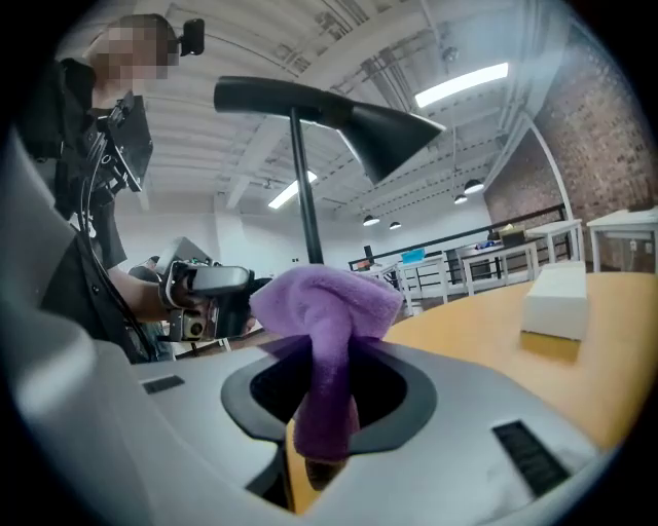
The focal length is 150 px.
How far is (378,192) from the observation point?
14.275 ft

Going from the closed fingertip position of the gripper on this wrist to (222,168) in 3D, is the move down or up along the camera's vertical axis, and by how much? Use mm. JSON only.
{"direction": "up", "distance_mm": 1560}

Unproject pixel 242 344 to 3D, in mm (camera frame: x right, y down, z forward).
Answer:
(-1535, 1493, 2241)

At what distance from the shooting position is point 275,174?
272.7cm

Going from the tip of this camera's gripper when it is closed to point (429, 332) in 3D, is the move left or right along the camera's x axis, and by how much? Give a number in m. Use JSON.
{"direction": "right", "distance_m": 0.288}

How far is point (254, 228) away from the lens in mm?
3341

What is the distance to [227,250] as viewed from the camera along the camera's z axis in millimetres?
2683

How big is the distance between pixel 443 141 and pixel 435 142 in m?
0.196

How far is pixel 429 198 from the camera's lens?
186.29 inches

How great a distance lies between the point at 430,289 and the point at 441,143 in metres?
2.985

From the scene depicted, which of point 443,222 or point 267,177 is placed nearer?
point 267,177

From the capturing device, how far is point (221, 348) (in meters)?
2.139

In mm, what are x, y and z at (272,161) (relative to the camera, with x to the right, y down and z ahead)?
(-1024, -1709, 2364)

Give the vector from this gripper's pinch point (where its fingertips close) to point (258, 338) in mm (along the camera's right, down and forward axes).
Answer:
(-1318, 1415, 2375)

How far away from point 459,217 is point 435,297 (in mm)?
3906

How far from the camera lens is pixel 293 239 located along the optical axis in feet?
13.515

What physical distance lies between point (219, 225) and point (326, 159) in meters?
2.465

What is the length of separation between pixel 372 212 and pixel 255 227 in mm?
4047

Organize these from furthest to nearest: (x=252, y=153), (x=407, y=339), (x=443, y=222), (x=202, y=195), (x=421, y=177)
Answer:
(x=443, y=222), (x=421, y=177), (x=202, y=195), (x=252, y=153), (x=407, y=339)

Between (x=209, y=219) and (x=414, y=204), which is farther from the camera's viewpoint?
(x=414, y=204)

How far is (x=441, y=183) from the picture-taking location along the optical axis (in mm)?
4314

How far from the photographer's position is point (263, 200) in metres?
3.615

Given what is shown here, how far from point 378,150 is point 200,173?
3.140 m

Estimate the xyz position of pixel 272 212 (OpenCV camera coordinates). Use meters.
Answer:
(-1.515, -1.212, 3.791)

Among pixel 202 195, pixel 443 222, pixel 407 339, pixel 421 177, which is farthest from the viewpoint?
pixel 443 222

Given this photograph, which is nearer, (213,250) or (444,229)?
(213,250)

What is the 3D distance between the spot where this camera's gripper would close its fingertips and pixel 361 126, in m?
0.226
